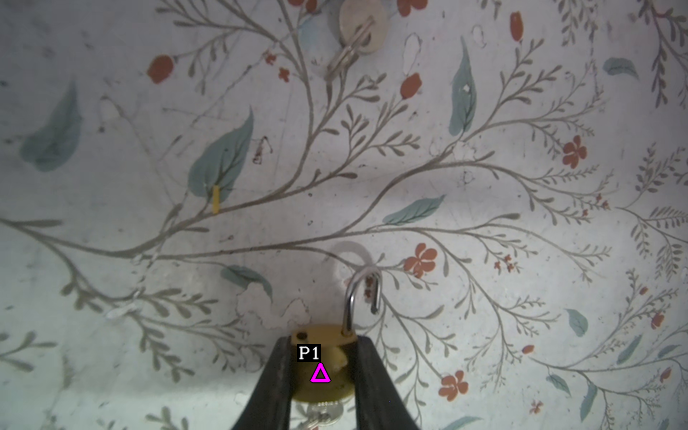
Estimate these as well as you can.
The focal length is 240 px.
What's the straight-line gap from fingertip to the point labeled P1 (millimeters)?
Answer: 13
